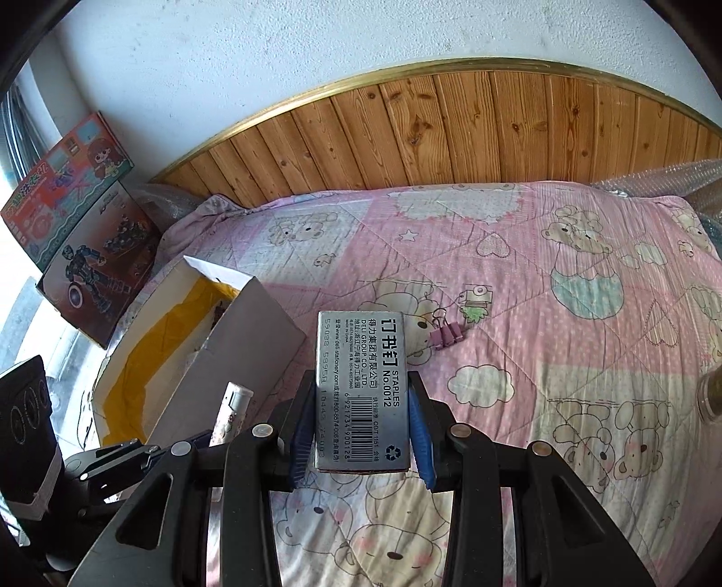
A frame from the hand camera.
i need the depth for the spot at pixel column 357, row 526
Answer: 19.8 centimeters
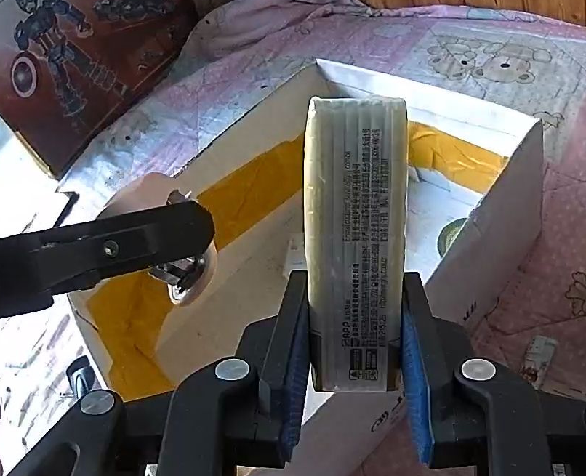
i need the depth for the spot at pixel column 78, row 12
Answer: 66.5 centimeters
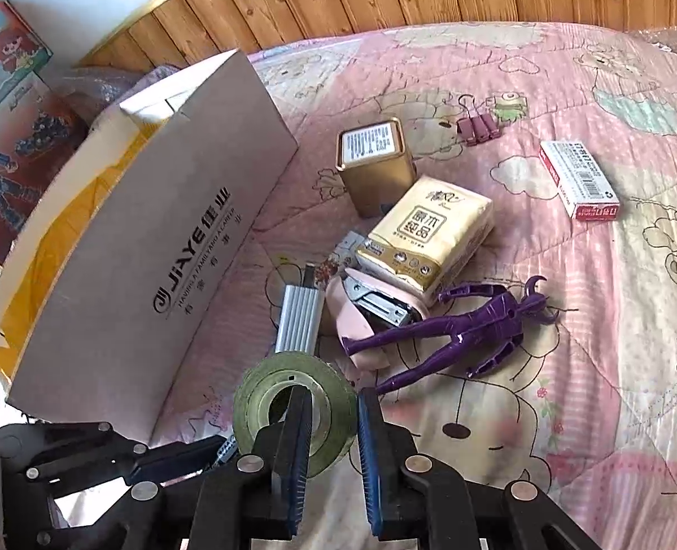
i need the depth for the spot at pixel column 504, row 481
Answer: 13.1 centimeters
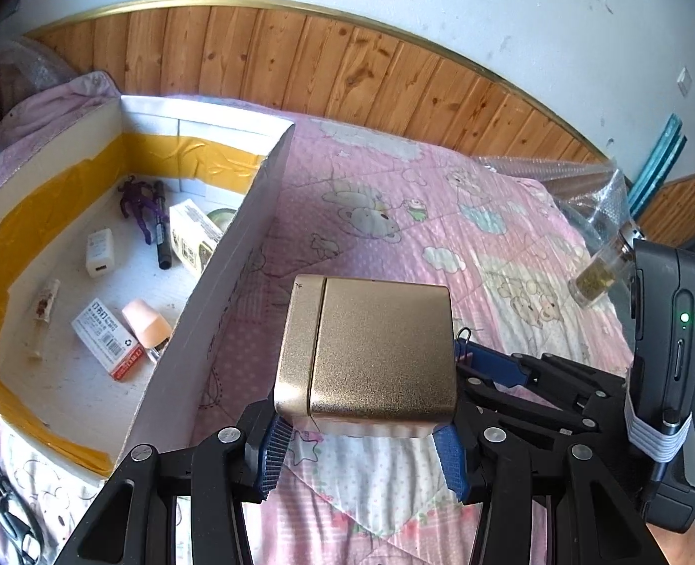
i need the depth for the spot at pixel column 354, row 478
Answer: 19.9 centimeters
